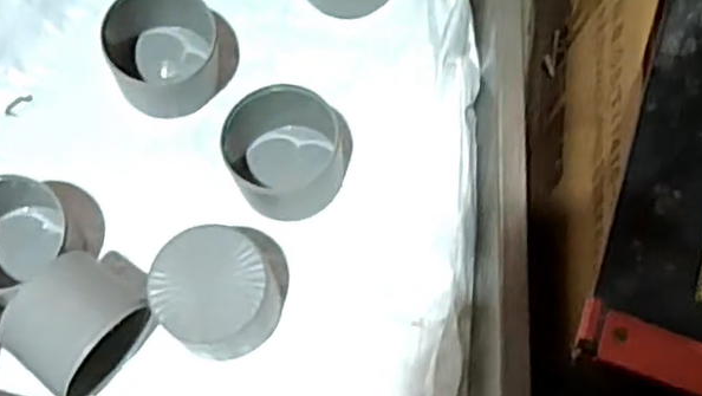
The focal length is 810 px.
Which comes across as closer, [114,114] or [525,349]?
[525,349]

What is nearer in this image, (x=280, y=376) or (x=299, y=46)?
(x=280, y=376)

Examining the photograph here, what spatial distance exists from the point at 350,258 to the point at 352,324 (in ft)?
0.212

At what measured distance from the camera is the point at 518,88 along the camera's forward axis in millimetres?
631

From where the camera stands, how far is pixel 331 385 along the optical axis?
727mm

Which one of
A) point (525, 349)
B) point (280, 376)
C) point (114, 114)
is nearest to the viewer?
point (525, 349)

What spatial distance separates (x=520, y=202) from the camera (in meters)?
0.597

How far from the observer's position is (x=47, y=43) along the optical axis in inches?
32.48

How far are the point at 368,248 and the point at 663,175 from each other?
0.363 m

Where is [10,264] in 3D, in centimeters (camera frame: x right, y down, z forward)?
(-32.6, 6.3, 75.6)

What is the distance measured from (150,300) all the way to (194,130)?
20.5cm

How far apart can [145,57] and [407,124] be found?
278 millimetres

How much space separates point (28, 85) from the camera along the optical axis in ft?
2.671

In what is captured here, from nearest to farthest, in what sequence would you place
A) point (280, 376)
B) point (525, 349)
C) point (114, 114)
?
point (525, 349) < point (280, 376) < point (114, 114)

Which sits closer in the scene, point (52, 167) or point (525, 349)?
point (525, 349)

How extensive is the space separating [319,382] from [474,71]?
31.0 centimetres

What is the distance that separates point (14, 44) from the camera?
817 millimetres

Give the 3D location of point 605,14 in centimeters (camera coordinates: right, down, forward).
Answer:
(18.1, -13.1, 58.9)

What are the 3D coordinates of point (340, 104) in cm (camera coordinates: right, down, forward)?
(-1.1, -9.7, 84.0)

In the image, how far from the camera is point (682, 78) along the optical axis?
1.488 ft

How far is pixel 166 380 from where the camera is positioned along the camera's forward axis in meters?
0.724

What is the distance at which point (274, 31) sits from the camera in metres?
0.846

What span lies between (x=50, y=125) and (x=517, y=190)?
480mm
